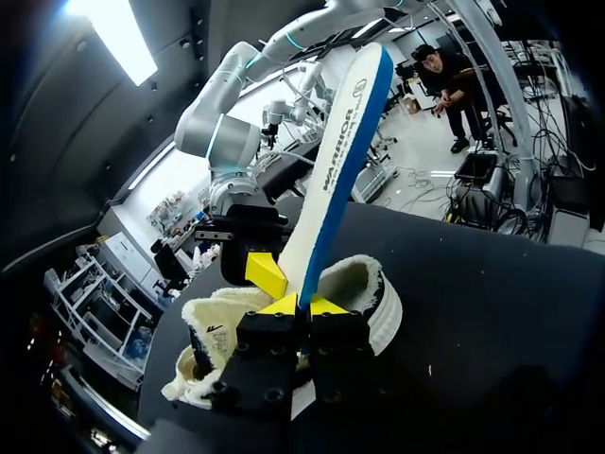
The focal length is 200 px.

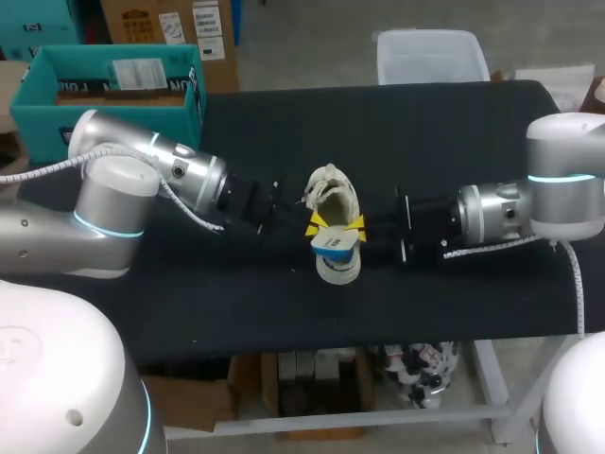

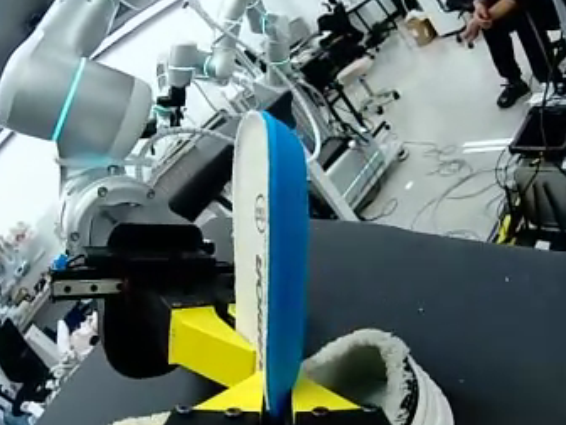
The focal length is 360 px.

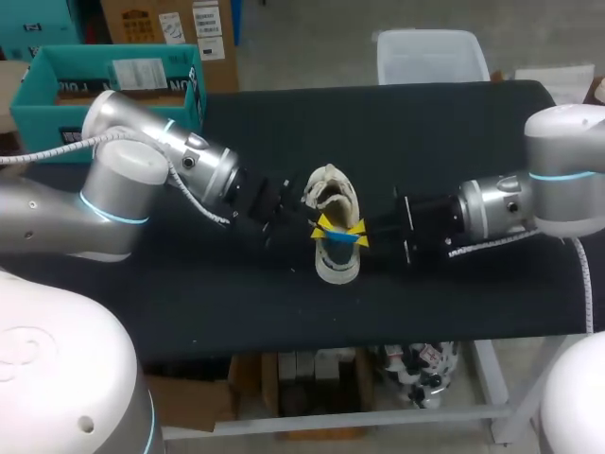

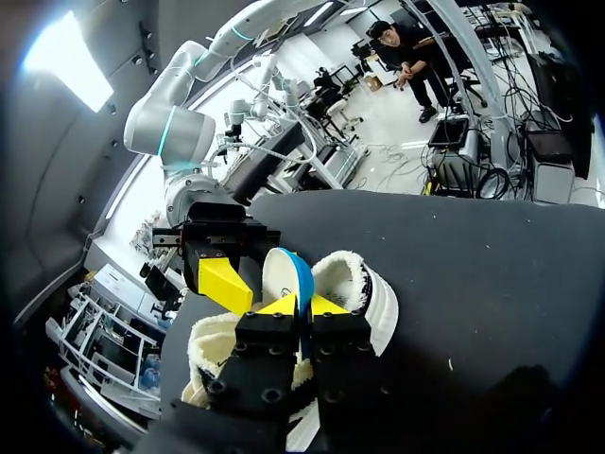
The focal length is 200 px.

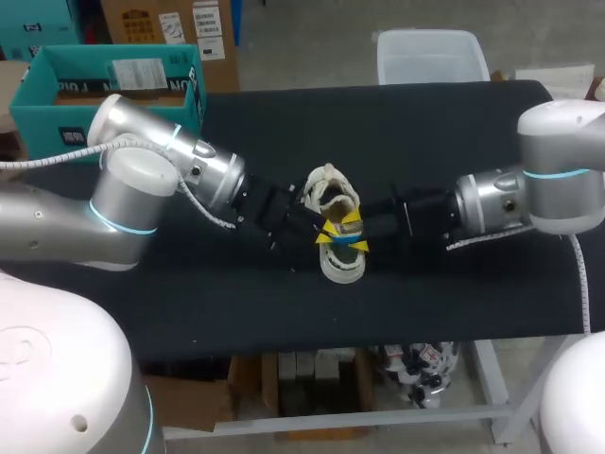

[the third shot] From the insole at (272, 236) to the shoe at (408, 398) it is 0.2 feet.
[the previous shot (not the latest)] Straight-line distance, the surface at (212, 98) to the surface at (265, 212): 16.3 feet.
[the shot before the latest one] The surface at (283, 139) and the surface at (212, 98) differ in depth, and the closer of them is the surface at (283, 139).
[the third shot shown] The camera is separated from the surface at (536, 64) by 4.1 feet.
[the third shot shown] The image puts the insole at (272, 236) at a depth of 0.3 feet.
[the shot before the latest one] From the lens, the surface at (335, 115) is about 8.5 feet away.
